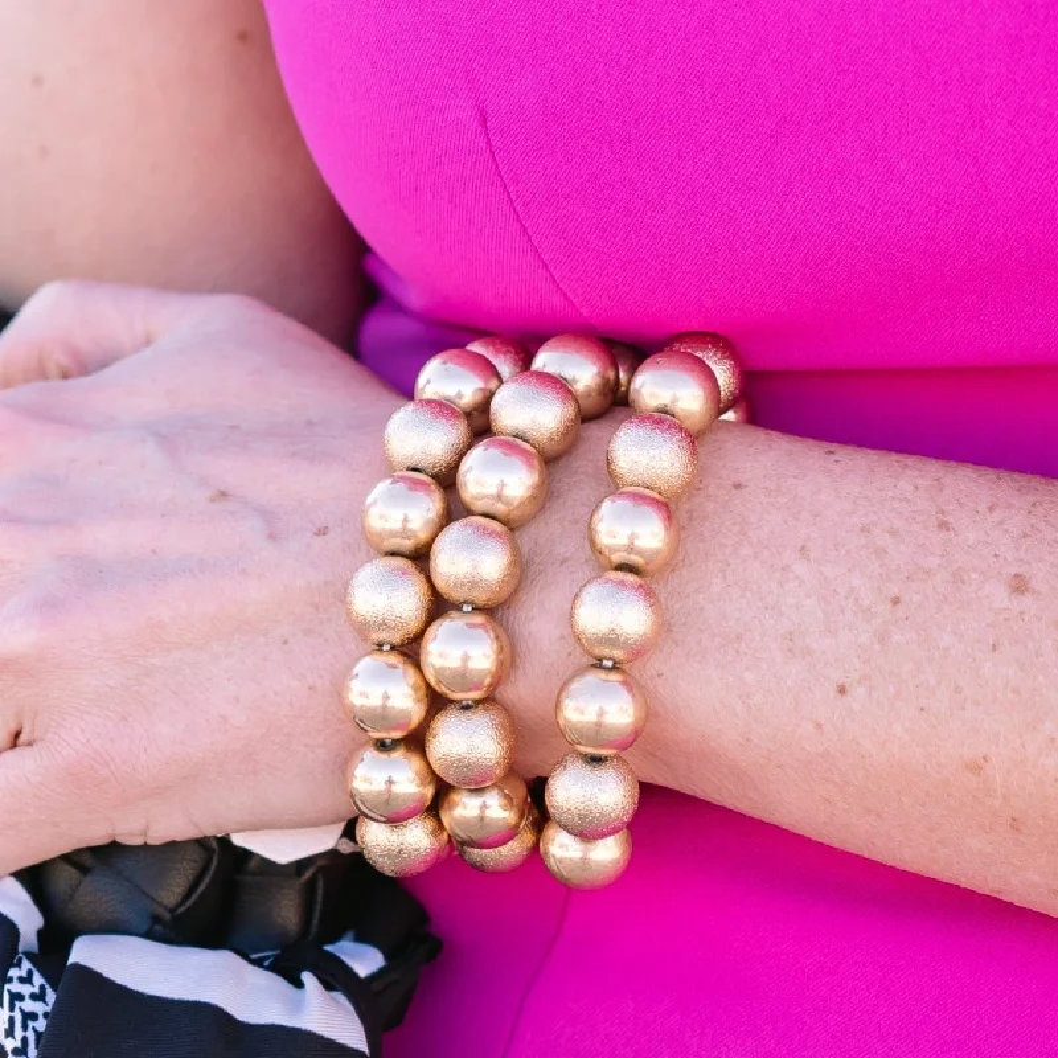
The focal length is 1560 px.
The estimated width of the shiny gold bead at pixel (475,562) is 14 mm.
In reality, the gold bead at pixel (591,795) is 14 mm wide.
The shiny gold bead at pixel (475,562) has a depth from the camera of 236 mm.
